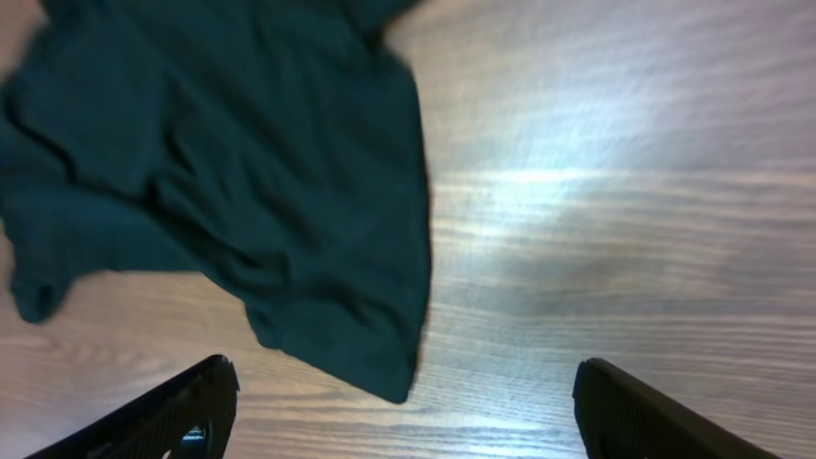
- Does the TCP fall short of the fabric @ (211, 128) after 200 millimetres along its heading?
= Yep
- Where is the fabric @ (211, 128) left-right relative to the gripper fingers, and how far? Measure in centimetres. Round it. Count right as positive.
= -16
